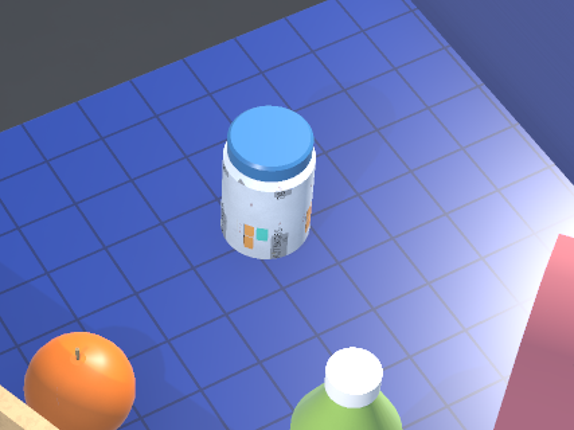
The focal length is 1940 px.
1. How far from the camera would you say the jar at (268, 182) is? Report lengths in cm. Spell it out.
one hundred twenty-four centimetres
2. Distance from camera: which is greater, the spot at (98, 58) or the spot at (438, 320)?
the spot at (98, 58)
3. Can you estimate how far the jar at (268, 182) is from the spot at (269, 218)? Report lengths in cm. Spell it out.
three centimetres
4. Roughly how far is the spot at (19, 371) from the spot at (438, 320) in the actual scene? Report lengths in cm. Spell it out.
twenty-eight centimetres
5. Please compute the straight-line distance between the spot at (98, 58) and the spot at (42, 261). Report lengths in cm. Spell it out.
one hundred forty centimetres
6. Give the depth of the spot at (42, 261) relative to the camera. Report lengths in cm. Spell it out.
one hundred thirty centimetres
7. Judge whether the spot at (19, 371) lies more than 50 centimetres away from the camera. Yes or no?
yes
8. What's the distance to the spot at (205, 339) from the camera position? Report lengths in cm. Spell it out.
one hundred twenty-six centimetres
